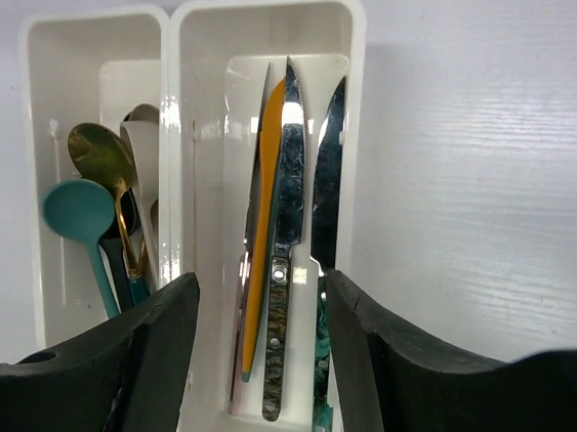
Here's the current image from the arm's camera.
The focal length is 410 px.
Query: Report the depth value at the gold spoon located at column 97, row 154. Answer in inches.
Result: Roughly 9.4 in.
Query: Estimate the distance from the camera to the orange knife located at column 264, row 208. Answer in inches.
Result: The orange knife located at column 264, row 208 sits about 9.8 in away.
Query: Work out how far the teal spoon located at column 80, row 212 is from the camera's viewpoint. Answer in inches.
Result: Looks like 9.9 in.
Query: Is the spot at pixel column 47, row 114 at a shallower depth than the spot at pixel column 29, row 256?
Result: Yes.
